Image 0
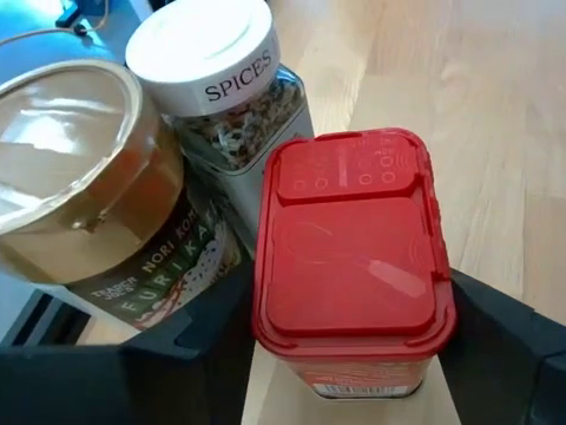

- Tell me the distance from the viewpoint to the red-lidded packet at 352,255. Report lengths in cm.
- 9.4 cm
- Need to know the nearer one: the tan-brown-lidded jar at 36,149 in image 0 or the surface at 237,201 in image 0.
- the tan-brown-lidded jar at 36,149 in image 0
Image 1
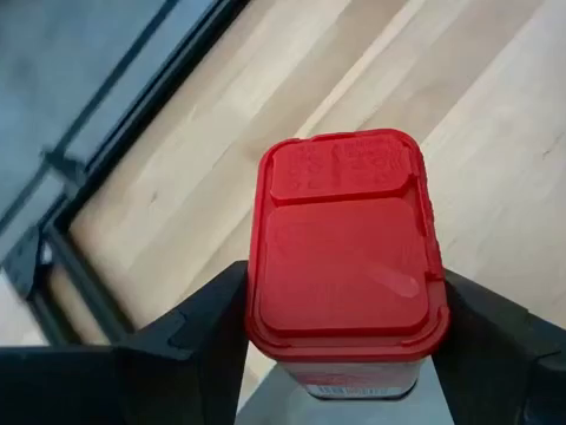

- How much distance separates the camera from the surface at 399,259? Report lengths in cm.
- 9.1 cm
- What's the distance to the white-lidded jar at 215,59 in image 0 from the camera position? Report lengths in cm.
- 10.4 cm
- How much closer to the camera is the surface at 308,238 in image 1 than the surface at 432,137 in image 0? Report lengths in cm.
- 10.8 cm
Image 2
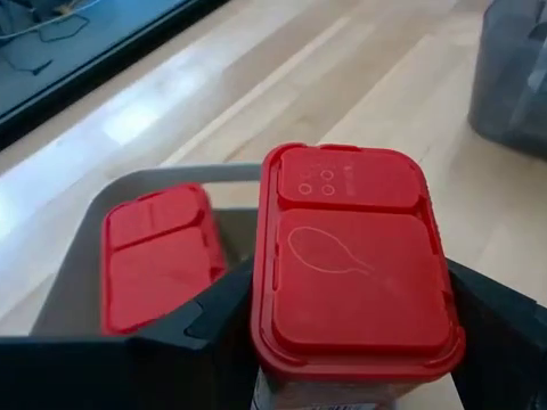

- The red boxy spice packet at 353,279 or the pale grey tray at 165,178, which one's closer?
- the red boxy spice packet
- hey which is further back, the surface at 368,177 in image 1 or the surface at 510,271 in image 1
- the surface at 510,271 in image 1
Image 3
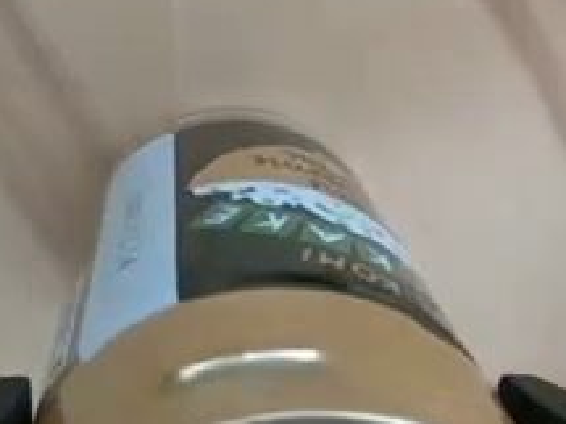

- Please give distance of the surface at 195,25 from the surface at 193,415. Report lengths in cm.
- 11.1 cm
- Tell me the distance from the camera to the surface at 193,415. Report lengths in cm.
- 6.9 cm
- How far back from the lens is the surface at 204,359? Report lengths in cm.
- 7.6 cm
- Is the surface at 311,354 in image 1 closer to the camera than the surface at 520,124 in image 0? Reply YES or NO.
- YES
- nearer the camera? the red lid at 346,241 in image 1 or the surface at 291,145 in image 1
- the red lid at 346,241 in image 1
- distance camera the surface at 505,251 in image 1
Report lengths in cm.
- 26.6 cm
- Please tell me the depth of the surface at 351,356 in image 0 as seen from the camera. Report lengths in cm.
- 8.5 cm
